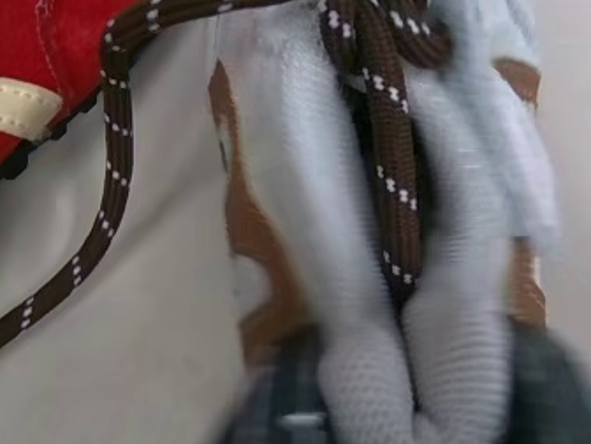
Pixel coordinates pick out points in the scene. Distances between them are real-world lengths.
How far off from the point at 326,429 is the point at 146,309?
0.074 meters

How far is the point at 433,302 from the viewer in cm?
7.7

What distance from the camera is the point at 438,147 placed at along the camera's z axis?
0.084 metres

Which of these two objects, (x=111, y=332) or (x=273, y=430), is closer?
(x=273, y=430)

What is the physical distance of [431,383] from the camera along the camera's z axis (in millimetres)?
71

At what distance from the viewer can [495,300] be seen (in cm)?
7.6

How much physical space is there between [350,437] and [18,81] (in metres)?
0.108

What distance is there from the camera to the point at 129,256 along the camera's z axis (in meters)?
0.139

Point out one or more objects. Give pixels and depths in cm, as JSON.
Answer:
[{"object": "small white brown-laced shoe", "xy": [382, 192], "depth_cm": 8.1}]

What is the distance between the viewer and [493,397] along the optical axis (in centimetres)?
6.8

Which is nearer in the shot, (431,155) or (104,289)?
(431,155)

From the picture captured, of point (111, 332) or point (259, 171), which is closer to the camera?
point (259, 171)

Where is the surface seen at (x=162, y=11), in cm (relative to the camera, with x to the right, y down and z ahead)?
(-1.7, -2.7, 9.3)

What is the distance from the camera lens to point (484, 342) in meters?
0.072

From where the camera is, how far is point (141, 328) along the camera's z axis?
131 mm

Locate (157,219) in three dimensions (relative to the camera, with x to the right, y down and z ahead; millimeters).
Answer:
(-28, 0, 142)
